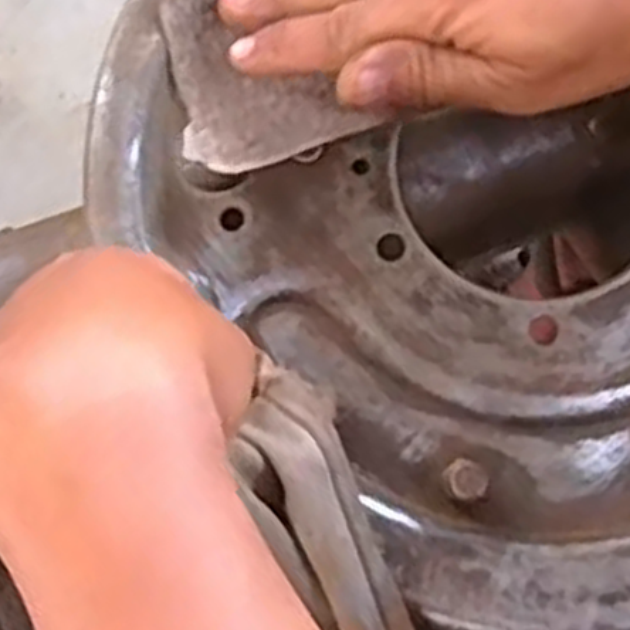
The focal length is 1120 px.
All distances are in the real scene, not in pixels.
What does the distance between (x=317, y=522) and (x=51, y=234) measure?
0.146 m

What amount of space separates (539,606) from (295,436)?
3.56 inches

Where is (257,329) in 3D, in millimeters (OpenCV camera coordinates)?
(-20, 5, 386)

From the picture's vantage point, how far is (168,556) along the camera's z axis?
0.228 meters

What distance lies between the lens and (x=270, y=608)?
0.234 metres

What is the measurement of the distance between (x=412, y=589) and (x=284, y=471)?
5.7 centimetres

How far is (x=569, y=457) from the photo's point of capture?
1.251 ft

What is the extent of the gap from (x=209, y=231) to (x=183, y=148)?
3.2 centimetres

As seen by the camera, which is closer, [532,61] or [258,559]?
[258,559]

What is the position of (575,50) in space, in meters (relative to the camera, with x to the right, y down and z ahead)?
(0.080, -0.082, 0.345)

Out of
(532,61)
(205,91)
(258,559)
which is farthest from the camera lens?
(205,91)

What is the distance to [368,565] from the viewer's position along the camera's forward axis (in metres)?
0.349

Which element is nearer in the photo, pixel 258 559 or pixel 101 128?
pixel 258 559

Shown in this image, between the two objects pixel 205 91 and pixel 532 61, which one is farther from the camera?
pixel 205 91

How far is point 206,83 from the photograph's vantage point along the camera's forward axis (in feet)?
1.293

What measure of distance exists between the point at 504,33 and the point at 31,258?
0.182 m

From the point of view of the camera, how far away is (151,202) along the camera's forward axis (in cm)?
38.5

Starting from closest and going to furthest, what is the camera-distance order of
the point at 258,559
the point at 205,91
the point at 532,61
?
1. the point at 258,559
2. the point at 532,61
3. the point at 205,91

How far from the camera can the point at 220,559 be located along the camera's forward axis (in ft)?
0.761

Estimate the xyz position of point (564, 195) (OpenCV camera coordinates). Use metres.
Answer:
(0.095, -0.047, 0.436)

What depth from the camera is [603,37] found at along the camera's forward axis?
0.342m

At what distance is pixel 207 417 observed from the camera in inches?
9.59

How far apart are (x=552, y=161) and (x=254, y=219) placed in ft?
0.394
